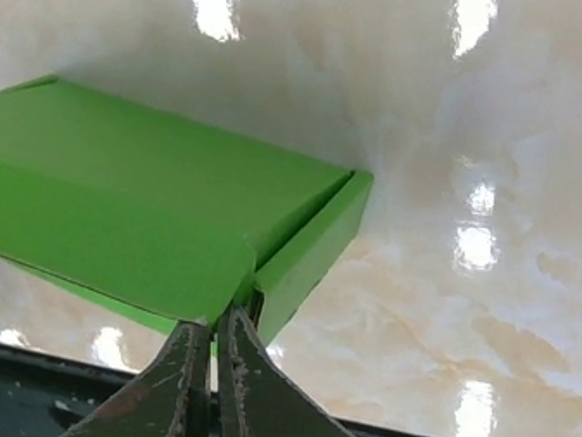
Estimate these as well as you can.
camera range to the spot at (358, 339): 24.2 cm
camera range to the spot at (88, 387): 31.4 cm
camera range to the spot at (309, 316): 24.6 cm
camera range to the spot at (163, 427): 8.1 cm
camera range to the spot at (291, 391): 9.5 cm
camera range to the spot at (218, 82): 22.4 cm
